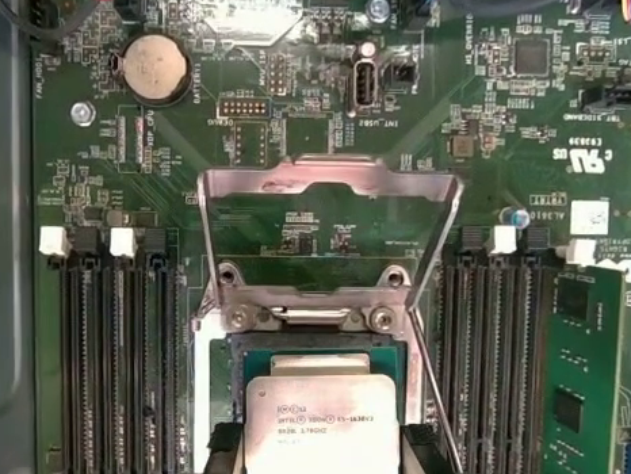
Prompt: I'd like to know which is nearer the camera: the surface at (x=394, y=457) or the surface at (x=593, y=125).
Response: surface at (x=394, y=457)

Prompt: the depth at the cpu cover at pixel (x=331, y=175) in metres? Round it. Just the number.
Response: 0.18

Prompt: For this image, determine the depth of the surface at (x=107, y=50). I need it in metres. Round it. Just the number.
Response: 0.17

Prompt: Looking at this photo, what's the depth of the surface at (x=76, y=451) in metres? Round it. Just the number.
Response: 0.17

Prompt: Give the depth of the surface at (x=400, y=283) relative to the camera. I need it in metres. Round it. Just the number.
Response: 0.18

Prompt: Please tell me the depth of the surface at (x=71, y=413) as seen from the camera. I need it in metres. Round it. Just the number.
Response: 0.17

Prompt: What's the camera's distance to the surface at (x=53, y=236) in metres? Round it. Just the number.
Response: 0.15

